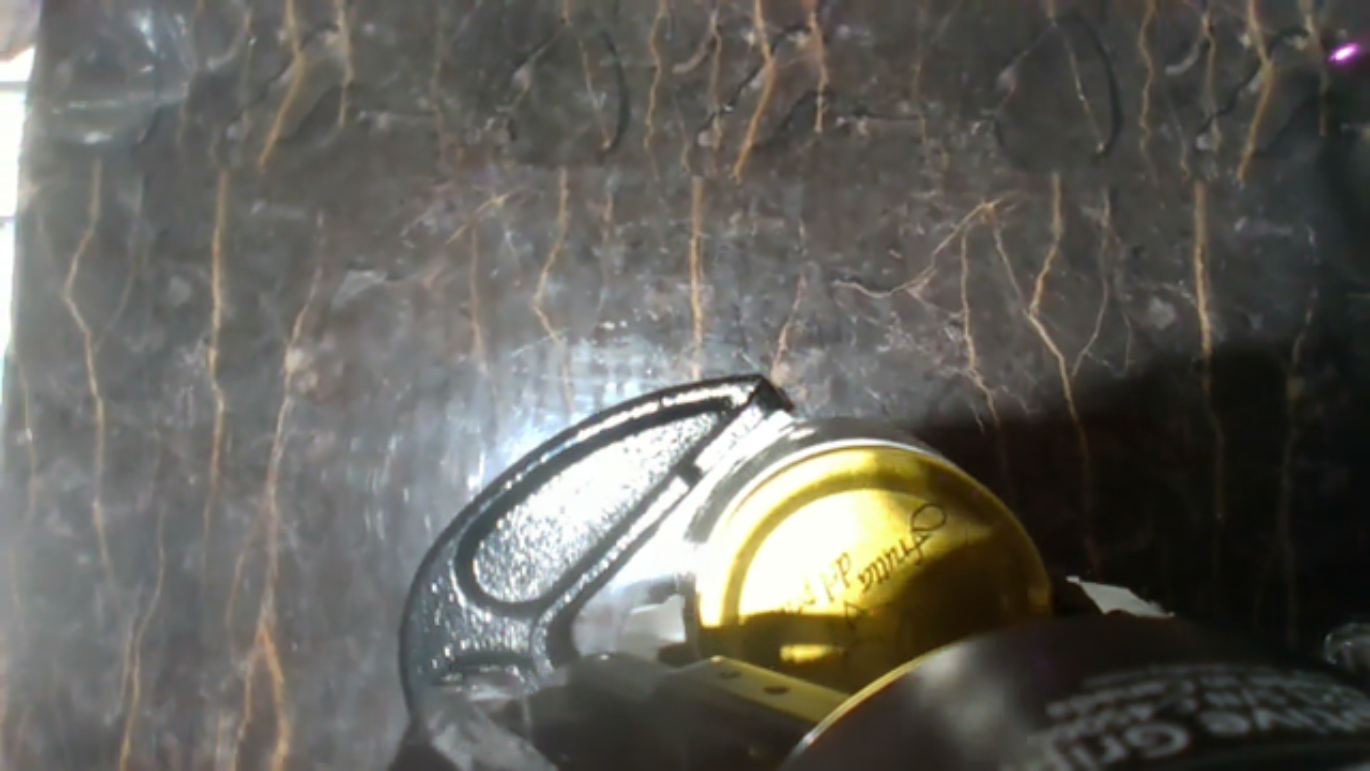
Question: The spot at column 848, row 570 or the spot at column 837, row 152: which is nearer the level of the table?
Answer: the spot at column 837, row 152

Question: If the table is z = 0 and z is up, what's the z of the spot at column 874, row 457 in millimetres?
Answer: 96mm

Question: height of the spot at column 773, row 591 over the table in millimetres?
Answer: 100mm

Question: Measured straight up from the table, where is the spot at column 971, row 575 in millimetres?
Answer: 98mm

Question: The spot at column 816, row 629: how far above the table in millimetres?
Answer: 101mm

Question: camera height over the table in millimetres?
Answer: 286mm

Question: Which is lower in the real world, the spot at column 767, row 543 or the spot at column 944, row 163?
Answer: the spot at column 944, row 163

